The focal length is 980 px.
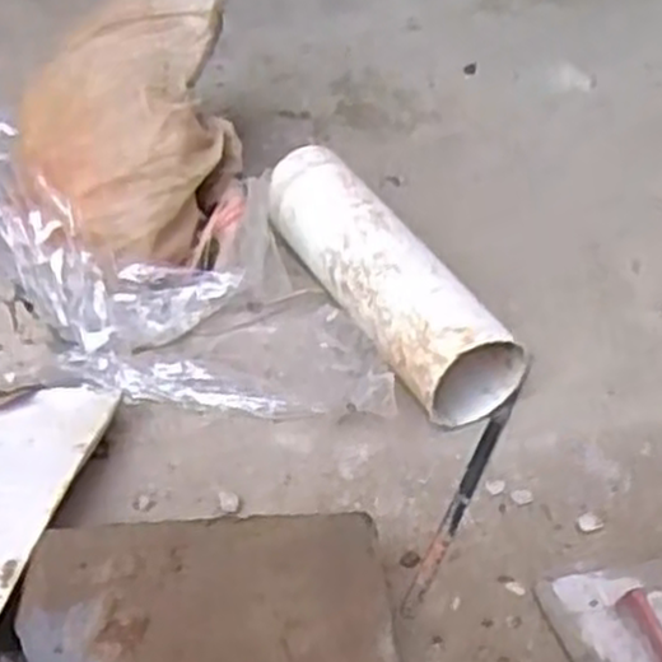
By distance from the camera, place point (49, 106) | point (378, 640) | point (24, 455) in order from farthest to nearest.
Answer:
point (49, 106)
point (24, 455)
point (378, 640)

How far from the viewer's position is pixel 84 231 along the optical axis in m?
0.887

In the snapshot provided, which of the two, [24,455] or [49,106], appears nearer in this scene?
[24,455]

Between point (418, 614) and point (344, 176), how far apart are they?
16.81 inches

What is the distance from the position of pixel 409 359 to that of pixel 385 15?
0.739 m

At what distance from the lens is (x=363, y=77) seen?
1297 mm

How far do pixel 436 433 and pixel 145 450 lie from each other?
0.236 metres

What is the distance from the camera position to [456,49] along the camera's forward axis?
132.6 centimetres

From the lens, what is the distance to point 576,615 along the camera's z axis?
0.666m

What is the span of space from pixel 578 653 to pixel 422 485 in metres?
0.186

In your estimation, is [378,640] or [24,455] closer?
[378,640]

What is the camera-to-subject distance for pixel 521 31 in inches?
55.07

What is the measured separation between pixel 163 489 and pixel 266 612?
0.711ft

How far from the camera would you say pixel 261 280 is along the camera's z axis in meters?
0.914

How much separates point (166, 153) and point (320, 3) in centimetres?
58.7

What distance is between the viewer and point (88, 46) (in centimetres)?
96.2

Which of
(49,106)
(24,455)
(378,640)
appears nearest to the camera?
(378,640)

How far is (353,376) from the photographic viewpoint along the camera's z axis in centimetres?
81.4

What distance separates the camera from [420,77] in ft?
4.239

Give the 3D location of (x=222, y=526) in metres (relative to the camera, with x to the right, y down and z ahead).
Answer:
(-0.071, 0.127, 0.626)

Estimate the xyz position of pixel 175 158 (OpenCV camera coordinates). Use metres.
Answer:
(-0.139, -0.148, 0.922)

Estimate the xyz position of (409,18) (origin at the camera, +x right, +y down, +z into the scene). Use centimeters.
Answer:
(10.2, -39.4, 137.4)
